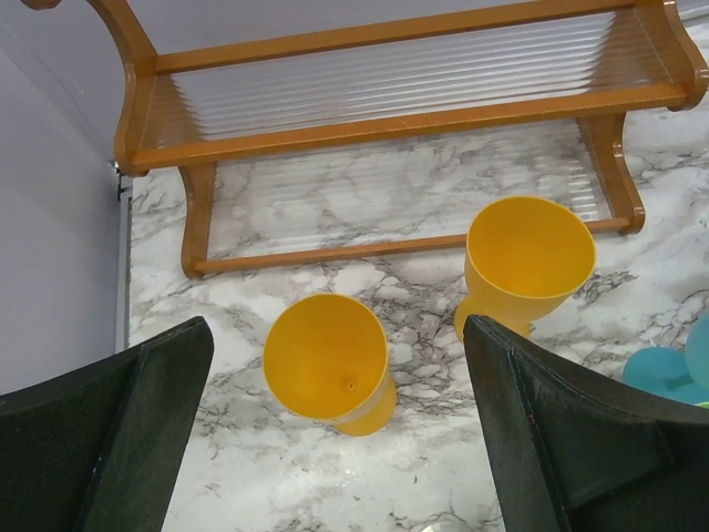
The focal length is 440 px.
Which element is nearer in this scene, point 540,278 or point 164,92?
point 540,278

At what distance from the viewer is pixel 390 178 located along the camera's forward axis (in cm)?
53.8

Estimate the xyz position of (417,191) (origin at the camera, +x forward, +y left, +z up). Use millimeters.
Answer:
(526, -71, 97)

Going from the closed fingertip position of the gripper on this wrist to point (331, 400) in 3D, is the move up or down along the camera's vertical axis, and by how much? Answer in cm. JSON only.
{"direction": "down", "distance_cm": 8.9}

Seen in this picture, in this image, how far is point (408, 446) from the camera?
1.324 ft

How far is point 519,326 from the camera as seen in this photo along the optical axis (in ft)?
1.390

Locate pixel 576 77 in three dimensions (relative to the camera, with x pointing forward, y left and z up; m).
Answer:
(0.388, -0.197, 0.176)

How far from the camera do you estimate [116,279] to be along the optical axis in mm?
569

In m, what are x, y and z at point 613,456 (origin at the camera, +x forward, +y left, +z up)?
(0.065, -0.039, -0.028)

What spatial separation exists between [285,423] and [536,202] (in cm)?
30.5

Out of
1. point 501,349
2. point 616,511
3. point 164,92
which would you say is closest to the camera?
point 616,511

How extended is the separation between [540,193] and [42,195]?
56.0 cm

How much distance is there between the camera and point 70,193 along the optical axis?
1.703 ft

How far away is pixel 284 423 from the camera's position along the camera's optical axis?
0.425 meters

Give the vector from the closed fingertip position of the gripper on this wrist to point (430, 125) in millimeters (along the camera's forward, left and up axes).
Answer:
(217, -68, 142)

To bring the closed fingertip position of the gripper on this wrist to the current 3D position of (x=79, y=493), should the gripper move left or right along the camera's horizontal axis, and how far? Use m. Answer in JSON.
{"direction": "left", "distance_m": 0.043}

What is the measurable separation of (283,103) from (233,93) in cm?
5.3

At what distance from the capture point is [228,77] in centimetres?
43.5

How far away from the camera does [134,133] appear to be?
15.39 inches

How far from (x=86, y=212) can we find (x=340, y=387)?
0.408 m

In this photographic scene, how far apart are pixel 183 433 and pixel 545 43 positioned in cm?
44.6

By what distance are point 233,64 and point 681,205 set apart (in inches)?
19.91

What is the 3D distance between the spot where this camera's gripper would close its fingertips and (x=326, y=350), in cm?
20.7

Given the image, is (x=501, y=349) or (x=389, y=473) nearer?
(x=501, y=349)

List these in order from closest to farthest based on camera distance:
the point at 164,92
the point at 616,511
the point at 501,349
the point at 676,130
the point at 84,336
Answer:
the point at 616,511
the point at 501,349
the point at 164,92
the point at 84,336
the point at 676,130

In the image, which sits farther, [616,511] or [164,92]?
[164,92]

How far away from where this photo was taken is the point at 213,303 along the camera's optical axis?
0.492 metres
